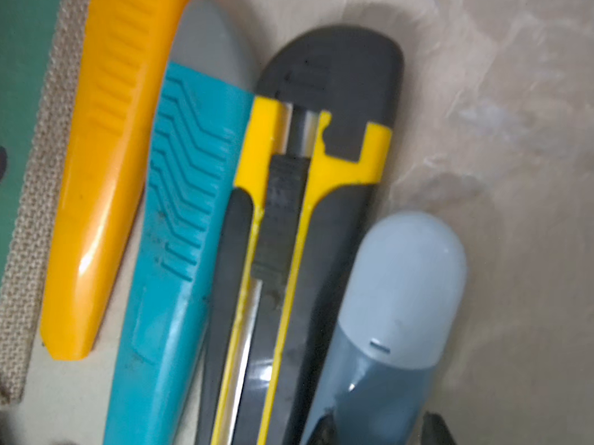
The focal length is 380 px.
Query: Tell me the distance between the camera and the spot at pixel (294, 99).
Result: 102 millimetres
Query: Please give distance of the spot at pixel (315, 161) from the spot at pixel (63, 371).
Result: 143 millimetres
Query: Give me the range from the camera to the spot at pixel (368, 175).
Result: 98 millimetres
Query: How far does the spot at pixel (63, 371) lie from the point of view of this shot?
Result: 178 millimetres
Query: What is the distance between the camera and the spot at pixel (315, 161)?
Result: 101 millimetres
Query: Of the spot at pixel (351, 443) and the spot at pixel (71, 66), which has the smaller depth?
Result: the spot at pixel (351, 443)
Query: Distance of the spot at pixel (367, 152) from the lens?
Result: 96 millimetres
